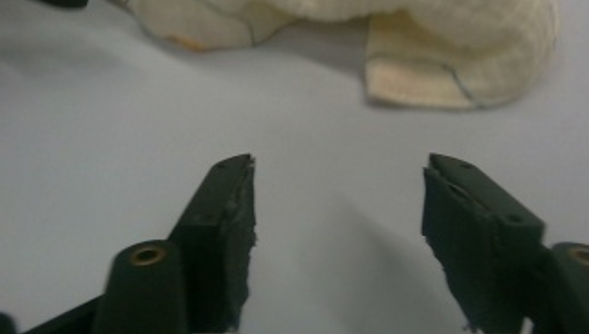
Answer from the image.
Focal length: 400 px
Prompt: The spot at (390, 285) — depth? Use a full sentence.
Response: Seen from the camera, the spot at (390, 285) lies at a depth of 11.9 cm.

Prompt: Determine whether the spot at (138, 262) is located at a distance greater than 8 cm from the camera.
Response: no

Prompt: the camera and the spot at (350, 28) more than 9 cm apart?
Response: yes

